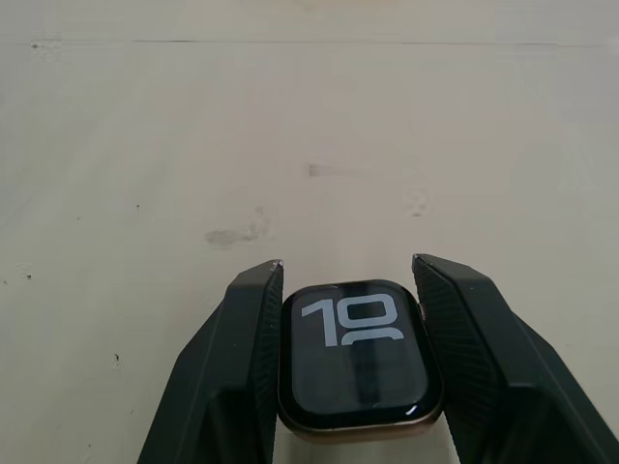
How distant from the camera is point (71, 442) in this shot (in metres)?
0.097

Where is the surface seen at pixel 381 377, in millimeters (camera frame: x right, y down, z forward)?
(16, 32, 81)

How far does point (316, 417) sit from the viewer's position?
3.04 inches

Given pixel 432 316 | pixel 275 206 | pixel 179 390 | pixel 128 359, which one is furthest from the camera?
pixel 275 206

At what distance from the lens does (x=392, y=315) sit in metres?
0.092

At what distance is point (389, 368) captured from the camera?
82mm

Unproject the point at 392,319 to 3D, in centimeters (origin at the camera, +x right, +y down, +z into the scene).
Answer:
(2.0, 2.2, 9.1)

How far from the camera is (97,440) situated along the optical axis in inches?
3.81

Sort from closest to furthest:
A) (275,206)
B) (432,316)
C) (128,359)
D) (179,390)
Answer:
(179,390) → (432,316) → (128,359) → (275,206)

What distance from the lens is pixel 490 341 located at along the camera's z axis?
0.061 metres

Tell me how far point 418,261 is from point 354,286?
0.061 ft

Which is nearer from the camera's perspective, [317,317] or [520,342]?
[520,342]

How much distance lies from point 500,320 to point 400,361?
0.025m

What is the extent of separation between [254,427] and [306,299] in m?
0.040

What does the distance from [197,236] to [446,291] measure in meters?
0.101

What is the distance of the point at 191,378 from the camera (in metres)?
0.060

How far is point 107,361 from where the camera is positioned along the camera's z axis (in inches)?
4.35

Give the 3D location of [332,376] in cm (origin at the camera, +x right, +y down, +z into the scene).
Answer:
(0.5, 3.2, 8.3)

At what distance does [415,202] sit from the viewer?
6.15 inches

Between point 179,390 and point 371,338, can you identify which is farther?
point 371,338

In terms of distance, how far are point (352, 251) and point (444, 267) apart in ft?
0.188

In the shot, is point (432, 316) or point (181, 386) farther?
point (432, 316)
